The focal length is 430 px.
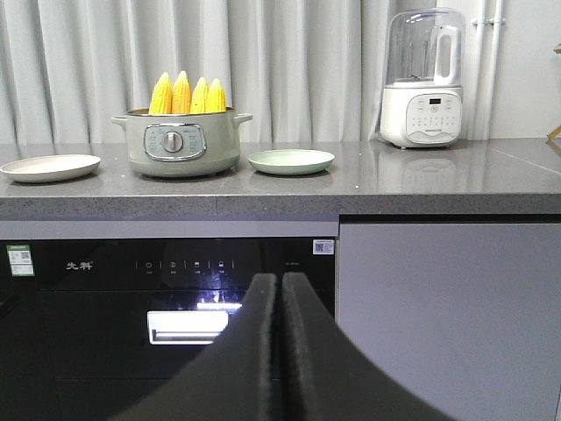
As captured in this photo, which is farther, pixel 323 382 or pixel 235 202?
pixel 235 202

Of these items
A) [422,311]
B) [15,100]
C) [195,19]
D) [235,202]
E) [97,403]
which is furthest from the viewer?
[15,100]

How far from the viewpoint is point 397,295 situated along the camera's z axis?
0.84 metres

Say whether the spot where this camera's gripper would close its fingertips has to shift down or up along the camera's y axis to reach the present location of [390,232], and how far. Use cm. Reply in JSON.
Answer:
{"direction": "down", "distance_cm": 3.7}

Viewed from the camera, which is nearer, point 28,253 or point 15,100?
point 28,253

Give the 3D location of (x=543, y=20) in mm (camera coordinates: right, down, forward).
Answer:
(761, -513, 1271)

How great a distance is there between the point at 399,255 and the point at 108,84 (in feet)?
3.43

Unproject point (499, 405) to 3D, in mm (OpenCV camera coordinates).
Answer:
(449, 432, 906)

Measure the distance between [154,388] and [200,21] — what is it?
1.01 m

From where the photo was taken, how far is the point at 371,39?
131.6cm

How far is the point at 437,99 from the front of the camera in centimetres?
114.2

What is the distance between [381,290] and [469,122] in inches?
30.12

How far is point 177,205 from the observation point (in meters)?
0.80

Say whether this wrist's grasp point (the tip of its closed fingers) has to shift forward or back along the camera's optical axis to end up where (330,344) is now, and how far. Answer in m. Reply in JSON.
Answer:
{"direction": "back", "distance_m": 0.039}

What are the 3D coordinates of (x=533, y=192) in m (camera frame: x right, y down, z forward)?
(0.445, -0.008, 0.775)

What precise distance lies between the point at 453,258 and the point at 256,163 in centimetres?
43.4

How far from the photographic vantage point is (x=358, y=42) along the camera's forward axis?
51.45 inches

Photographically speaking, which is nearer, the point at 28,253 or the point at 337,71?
the point at 28,253

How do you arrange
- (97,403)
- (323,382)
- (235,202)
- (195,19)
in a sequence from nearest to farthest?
(323,382)
(235,202)
(97,403)
(195,19)

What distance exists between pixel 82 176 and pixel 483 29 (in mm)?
1158

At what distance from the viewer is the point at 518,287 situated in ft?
2.72

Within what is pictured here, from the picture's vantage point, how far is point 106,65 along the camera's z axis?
134.7 centimetres

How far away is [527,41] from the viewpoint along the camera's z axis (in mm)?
1289

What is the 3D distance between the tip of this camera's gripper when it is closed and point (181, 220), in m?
0.72

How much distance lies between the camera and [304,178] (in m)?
0.90

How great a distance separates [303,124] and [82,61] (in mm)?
722

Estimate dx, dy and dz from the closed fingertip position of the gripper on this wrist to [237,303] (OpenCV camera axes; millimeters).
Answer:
(-87, 181, 744)
